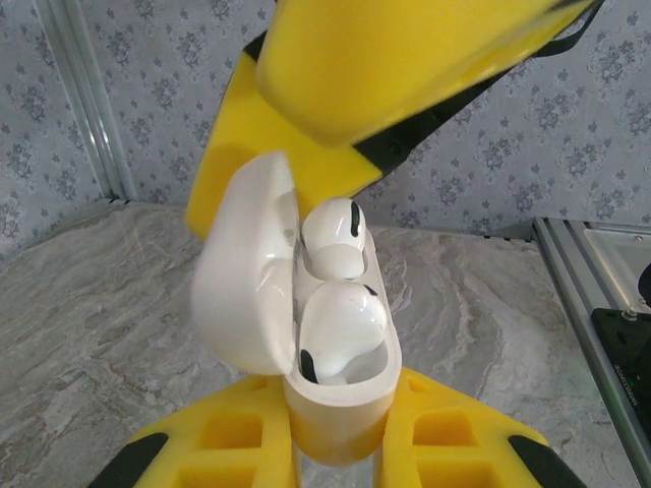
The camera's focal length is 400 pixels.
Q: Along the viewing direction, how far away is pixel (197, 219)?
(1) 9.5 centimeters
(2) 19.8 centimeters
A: (1) 9.5 centimeters
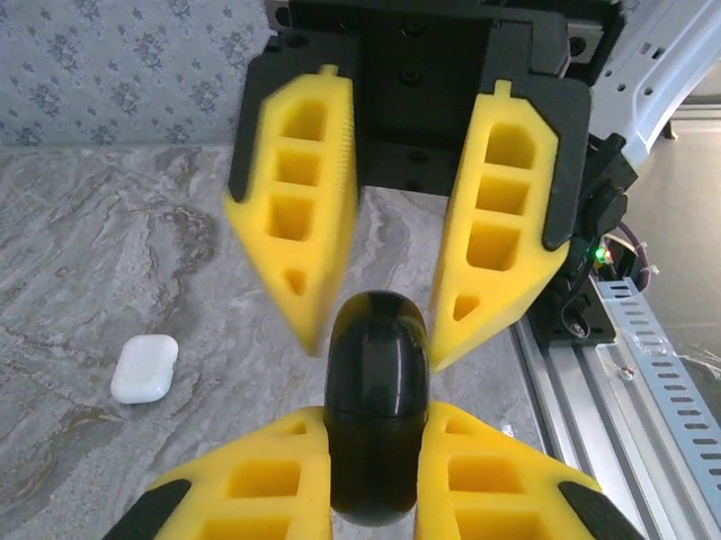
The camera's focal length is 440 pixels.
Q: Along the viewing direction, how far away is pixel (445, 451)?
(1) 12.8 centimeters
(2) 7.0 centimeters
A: (2) 7.0 centimeters
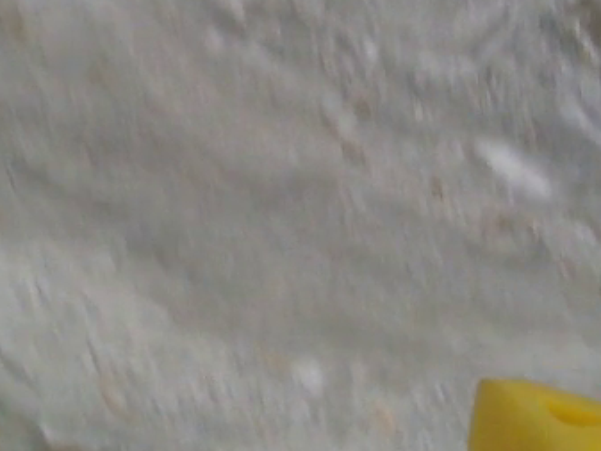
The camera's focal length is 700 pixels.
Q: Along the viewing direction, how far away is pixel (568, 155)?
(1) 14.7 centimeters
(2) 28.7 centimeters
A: (2) 28.7 centimeters
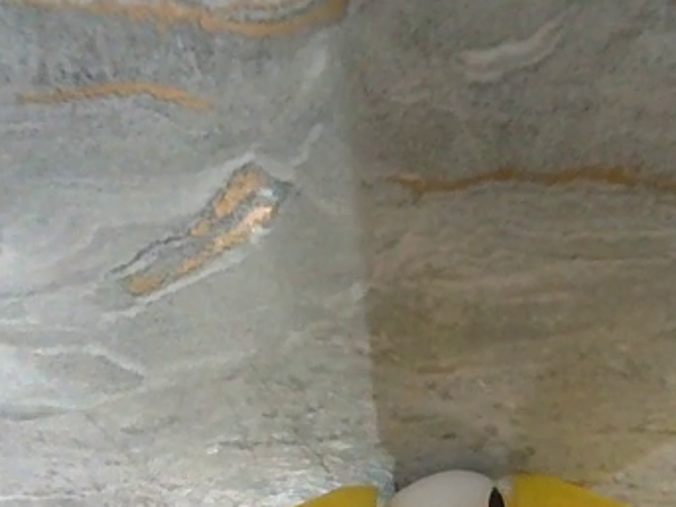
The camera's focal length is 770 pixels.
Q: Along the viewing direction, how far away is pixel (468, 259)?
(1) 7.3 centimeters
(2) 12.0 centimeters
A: (1) 7.3 centimeters
